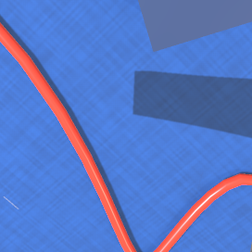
The z-distance from the camera to the surface at (239,237) is 24.8 centimeters.
The camera sees the surface at (105,39) at a depth of 21.1 centimeters.
Measured from the camera, the surface at (81,224) is 24.6 centimeters away.
The surface at (51,250) has a depth from the camera of 25.2 centimeters.
The camera sees the surface at (2,68) at a depth of 21.6 centimeters.
The direct distance between the surface at (152,96) and the surface at (105,39) works out to 3.0 centimeters.
The distance from the camera to the surface at (200,187) comes out to 23.8 centimeters.
